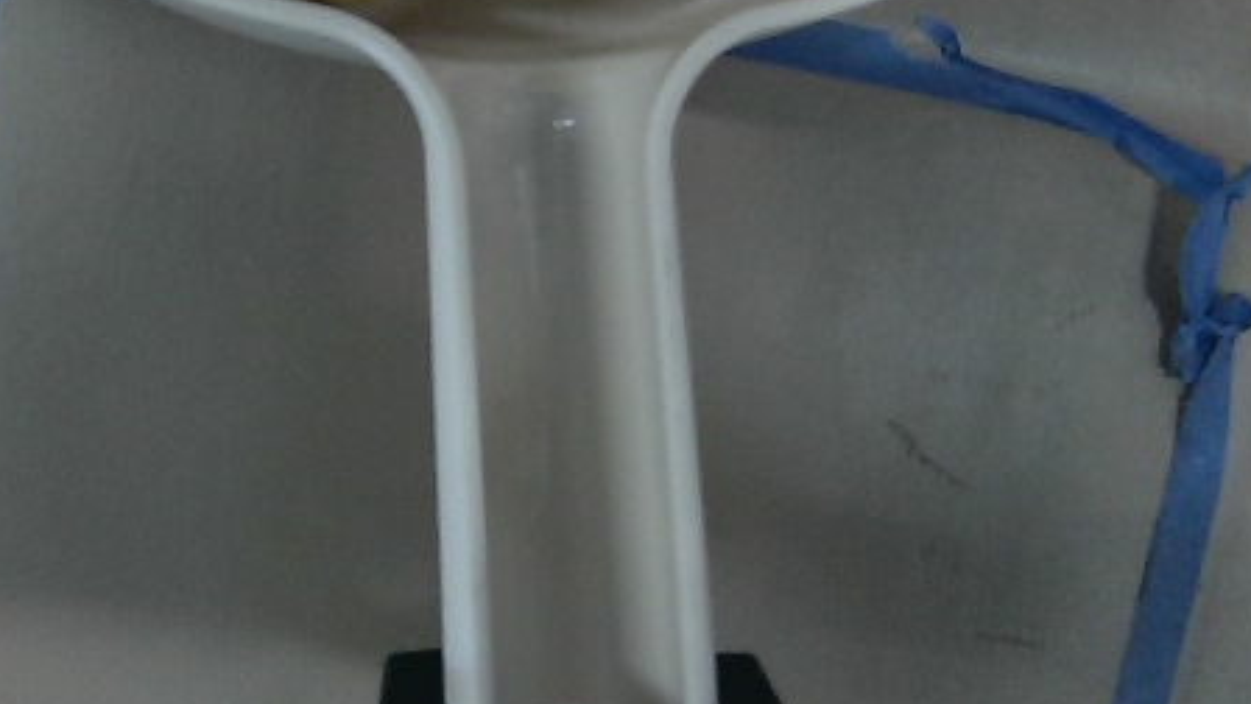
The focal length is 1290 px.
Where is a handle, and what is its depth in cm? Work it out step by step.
Position in the image: (571, 537)
Opposite edges: (442, 507), (696, 493)
Size in the image = sqrt((696 - 442)^2 + (507 - 493)^2) = 254 px
True size ≈ 3.0 cm
Distance from the camera = focal length * true size / size in the image = 1290 * 3.0 / 254 = 15.2 cm
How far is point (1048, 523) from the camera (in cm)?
23.5
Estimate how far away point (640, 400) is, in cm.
15.9
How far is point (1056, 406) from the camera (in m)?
0.235
